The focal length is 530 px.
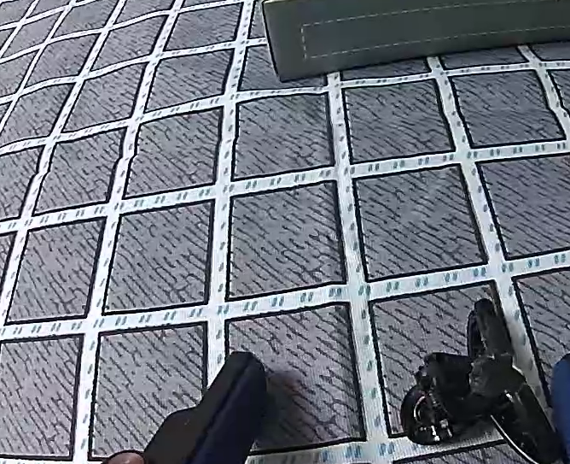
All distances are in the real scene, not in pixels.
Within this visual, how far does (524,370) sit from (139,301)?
0.107 m

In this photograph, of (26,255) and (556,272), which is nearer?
(556,272)

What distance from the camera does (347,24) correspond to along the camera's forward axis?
17.8cm

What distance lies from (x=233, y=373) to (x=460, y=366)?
0.050 metres

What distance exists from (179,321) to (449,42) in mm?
140

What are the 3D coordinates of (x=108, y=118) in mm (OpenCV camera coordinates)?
(-74, -45, 205)

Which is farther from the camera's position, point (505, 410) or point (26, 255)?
point (26, 255)

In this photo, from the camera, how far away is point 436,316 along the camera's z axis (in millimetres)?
130

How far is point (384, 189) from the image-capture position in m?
0.157

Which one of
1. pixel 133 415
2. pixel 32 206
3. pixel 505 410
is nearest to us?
pixel 505 410

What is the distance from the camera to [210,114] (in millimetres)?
192

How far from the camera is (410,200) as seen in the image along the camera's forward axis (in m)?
0.153

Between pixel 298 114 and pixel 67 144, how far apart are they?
9.5 centimetres

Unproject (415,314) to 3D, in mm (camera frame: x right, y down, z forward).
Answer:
(33, 21, 132)

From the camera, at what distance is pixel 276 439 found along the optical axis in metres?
0.119

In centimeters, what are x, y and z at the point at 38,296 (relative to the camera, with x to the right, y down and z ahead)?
(-8.2, 2.1, 15.8)

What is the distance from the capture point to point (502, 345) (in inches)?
4.42

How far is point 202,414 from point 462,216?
93 mm

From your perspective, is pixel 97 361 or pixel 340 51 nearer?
pixel 97 361

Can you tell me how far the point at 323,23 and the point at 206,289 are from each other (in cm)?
10.0

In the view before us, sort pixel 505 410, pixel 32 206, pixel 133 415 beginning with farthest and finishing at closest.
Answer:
pixel 32 206, pixel 133 415, pixel 505 410

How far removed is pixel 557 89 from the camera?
17.0 cm

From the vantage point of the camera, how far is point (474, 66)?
185 mm
